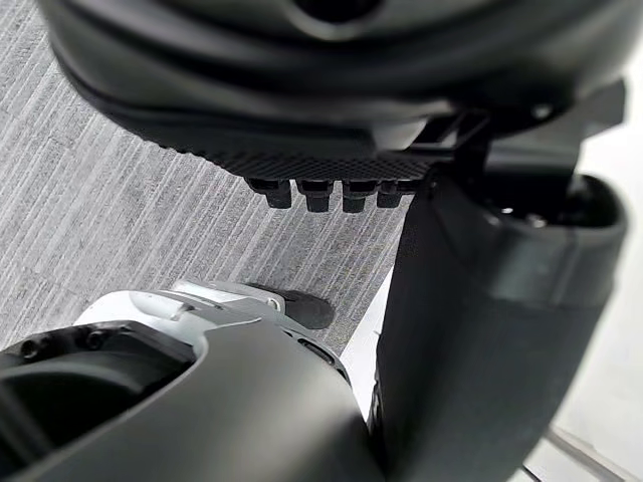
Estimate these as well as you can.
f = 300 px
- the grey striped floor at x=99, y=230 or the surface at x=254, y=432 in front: surface at x=254, y=432
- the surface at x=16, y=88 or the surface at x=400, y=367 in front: surface at x=400, y=367
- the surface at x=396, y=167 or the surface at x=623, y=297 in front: surface at x=396, y=167
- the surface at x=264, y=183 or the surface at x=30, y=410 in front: surface at x=30, y=410
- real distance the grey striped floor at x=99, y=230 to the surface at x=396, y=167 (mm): 670
